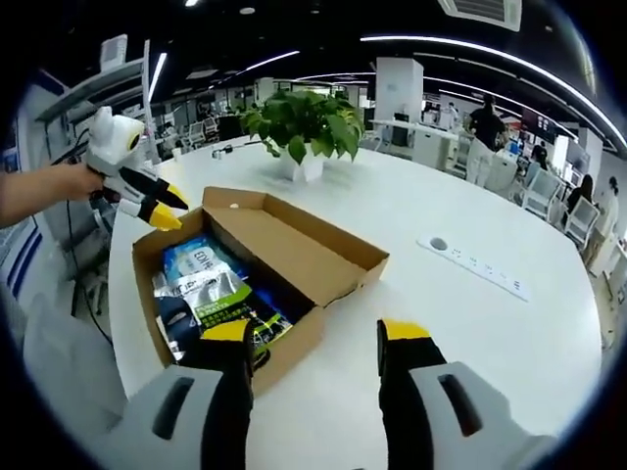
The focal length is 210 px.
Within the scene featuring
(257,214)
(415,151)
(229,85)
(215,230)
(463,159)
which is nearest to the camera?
(215,230)

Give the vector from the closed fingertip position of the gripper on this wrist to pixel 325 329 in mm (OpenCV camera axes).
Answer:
(3, 72, 119)

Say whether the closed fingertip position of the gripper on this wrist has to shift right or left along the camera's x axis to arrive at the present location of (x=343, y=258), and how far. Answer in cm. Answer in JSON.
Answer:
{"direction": "right", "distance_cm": 3.6}

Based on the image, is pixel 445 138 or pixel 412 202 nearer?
pixel 412 202

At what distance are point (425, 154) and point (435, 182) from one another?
238.5 cm

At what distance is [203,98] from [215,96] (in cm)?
38.7

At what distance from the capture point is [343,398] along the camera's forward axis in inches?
6.68

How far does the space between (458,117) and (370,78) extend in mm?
2704

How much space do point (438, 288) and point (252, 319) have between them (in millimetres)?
286

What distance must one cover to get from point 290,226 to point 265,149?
2.688ft

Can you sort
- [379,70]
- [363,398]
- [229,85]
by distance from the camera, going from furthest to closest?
[229,85] > [379,70] > [363,398]

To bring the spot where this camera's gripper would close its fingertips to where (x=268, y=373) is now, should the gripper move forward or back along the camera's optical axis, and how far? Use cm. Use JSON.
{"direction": "forward", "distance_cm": 3.0}

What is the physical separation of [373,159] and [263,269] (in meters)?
0.805

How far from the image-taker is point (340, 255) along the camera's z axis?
1.113 ft

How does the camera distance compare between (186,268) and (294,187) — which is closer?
(186,268)

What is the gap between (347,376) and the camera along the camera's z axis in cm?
19.2

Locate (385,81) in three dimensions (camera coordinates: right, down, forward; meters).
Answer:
(1.844, -3.889, 4.093)

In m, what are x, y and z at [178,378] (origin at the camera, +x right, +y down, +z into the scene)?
(-0.049, 0.054, 0.048)

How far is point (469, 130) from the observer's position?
1819 mm

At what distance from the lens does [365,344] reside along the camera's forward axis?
0.226 meters

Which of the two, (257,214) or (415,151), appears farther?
(415,151)

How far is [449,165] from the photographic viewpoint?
2451 millimetres

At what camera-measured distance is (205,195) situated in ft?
1.112

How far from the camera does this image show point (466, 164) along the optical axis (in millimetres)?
2095

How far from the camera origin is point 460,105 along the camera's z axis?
4.077 meters

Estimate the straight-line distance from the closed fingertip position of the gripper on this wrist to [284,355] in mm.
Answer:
80

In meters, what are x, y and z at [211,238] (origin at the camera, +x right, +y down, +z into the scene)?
(-0.188, 0.013, 0.344)
